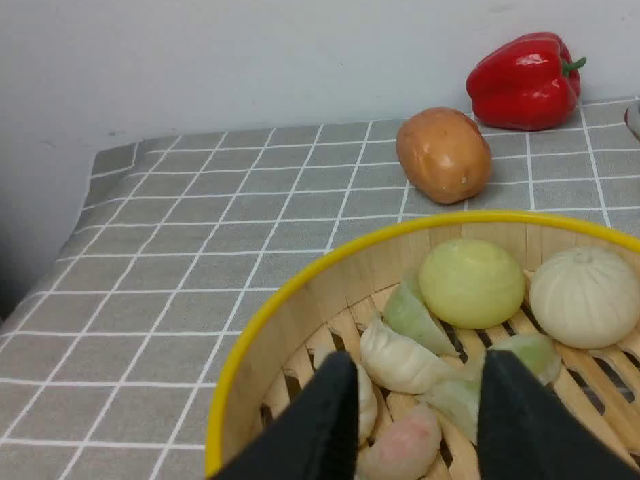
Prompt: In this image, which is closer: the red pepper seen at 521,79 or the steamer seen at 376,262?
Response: The steamer

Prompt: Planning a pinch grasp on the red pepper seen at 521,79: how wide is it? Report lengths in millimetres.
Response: ~86 millimetres

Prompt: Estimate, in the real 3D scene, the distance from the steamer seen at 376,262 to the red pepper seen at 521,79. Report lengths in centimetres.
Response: ~21.8 centimetres

